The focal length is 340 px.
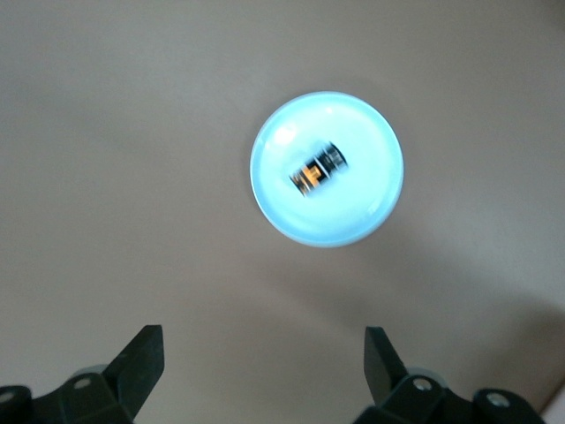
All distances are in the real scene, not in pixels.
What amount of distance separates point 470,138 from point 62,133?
1.721 ft

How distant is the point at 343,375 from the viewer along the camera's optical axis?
482mm

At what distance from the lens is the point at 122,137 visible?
1.453 feet

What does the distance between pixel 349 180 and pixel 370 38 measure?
0.569 ft

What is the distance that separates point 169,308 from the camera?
0.477 meters

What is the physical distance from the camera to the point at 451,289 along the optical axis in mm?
457

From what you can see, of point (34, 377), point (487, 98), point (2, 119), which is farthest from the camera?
point (34, 377)

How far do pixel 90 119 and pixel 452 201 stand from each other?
1.576ft

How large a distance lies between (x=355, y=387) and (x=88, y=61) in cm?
56.4

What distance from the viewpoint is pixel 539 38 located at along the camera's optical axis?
404 mm

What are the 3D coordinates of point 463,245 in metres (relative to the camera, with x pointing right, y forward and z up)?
(0.233, 0.447, -0.039)

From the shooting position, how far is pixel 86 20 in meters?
0.422

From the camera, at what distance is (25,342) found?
1.622 feet

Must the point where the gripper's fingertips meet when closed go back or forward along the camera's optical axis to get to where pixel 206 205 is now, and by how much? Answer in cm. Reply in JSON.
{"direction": "forward", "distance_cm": 28.8}

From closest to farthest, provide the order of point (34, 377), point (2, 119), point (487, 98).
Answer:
point (487, 98) → point (2, 119) → point (34, 377)

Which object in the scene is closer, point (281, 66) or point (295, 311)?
point (281, 66)

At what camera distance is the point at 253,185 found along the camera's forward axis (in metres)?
0.427

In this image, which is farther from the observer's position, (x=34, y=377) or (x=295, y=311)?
(x=34, y=377)

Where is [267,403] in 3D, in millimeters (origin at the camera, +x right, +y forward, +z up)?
(-27, 494, -272)

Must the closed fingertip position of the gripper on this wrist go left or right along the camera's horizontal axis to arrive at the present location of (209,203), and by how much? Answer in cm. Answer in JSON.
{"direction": "left", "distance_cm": 9.0}

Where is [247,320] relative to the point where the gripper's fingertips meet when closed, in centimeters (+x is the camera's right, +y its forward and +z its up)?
(-4.2, 31.1, -8.3)

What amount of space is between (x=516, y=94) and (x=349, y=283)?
31.4 cm

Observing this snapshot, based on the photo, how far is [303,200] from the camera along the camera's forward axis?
44.1 cm

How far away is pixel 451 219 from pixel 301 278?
0.692 feet

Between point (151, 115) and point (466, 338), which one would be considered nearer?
point (151, 115)

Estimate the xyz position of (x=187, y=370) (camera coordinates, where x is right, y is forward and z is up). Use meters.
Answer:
(-0.141, 0.491, -0.223)

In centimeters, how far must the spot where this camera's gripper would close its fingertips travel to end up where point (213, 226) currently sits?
30.9
